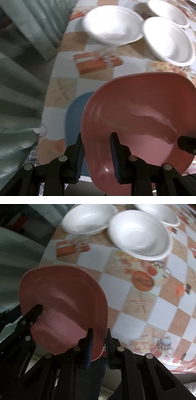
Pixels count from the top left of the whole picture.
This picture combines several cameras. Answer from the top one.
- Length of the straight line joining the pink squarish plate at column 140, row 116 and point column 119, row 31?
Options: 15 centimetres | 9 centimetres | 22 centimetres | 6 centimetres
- 22 centimetres
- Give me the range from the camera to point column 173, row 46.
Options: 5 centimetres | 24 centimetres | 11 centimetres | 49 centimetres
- 24 centimetres
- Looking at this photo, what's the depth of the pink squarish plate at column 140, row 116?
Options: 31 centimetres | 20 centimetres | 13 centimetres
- 13 centimetres
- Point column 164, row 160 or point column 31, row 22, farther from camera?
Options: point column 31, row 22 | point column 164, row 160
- point column 31, row 22
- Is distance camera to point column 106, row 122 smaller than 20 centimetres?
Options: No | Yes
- Yes
